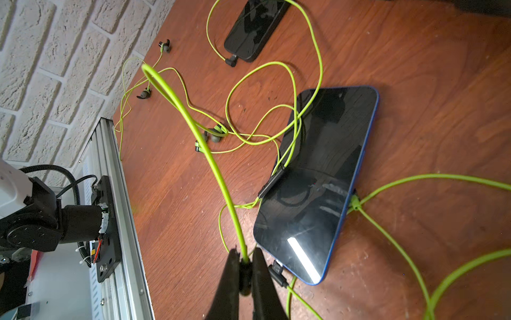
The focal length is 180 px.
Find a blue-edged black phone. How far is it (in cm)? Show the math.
Location: (317, 180)
Edge pixels: (281, 264), (341, 87)
Size in the image = sqrt((341 - 281)**2 + (264 - 87)**2) = 187 px
True size ~ 14.3 cm
Depth = focal length * true size / size in the image = 180 * 14.3 / 187 = 13.8 cm
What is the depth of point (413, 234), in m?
0.115
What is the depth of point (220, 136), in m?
0.229
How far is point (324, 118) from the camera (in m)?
0.151
